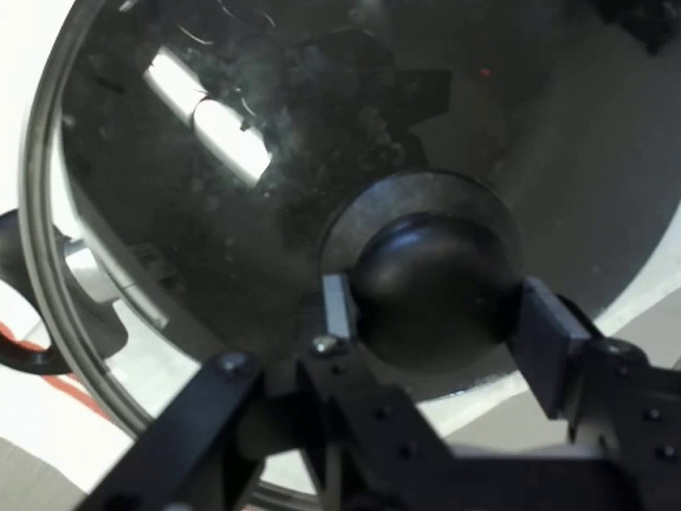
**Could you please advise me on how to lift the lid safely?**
Please grip it firmly by the knob in the middle and raise it slowly and level, as it may be made of glass.

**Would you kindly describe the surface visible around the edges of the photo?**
It is mostly white and grey, with a reddish-orange streak on the left side.

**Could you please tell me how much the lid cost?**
Sorry, the photo can't tell me that.

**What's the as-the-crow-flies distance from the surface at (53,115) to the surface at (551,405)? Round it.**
18 centimetres.

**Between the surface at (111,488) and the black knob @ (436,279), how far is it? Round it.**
10 centimetres.

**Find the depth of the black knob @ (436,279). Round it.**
16 centimetres.

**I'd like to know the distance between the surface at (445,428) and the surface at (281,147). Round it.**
34 centimetres.

